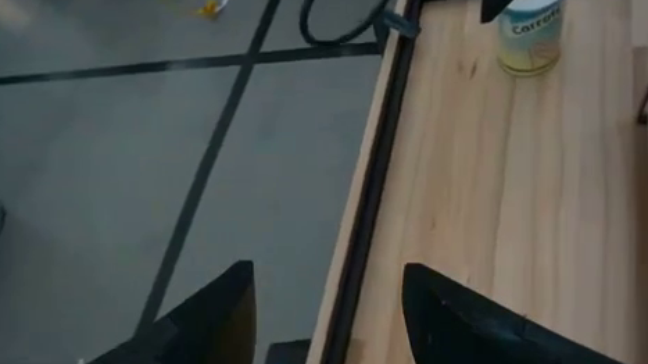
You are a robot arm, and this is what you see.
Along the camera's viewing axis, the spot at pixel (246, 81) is 2.14 meters out.
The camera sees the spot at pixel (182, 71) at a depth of 2.37 meters.
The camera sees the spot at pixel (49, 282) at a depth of 1.92 meters.
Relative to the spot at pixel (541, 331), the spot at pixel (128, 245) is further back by 1.81 meters.
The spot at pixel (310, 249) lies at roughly 1.55 meters from the camera.
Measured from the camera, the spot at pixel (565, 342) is 0.07 meters away.
